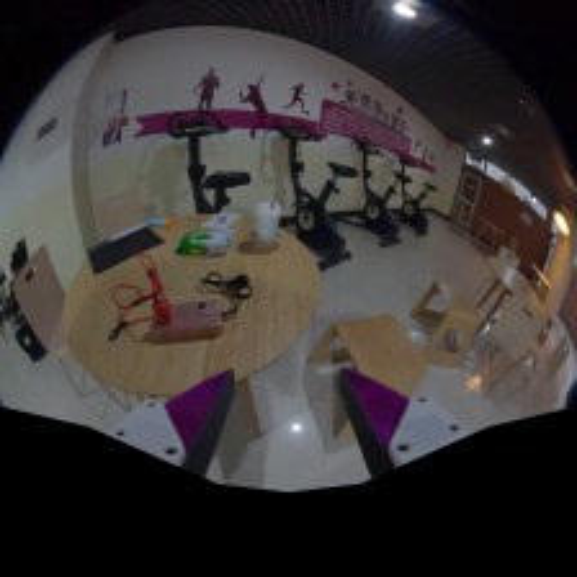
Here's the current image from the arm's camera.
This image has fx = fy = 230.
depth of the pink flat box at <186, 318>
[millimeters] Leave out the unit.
448
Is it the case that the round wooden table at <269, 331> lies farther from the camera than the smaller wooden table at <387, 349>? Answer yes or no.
No.
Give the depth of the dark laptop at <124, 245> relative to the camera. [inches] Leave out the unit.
27.5
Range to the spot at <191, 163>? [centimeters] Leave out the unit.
152.7
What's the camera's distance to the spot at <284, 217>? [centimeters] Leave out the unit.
288.6
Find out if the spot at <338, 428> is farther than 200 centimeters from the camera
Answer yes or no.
No.
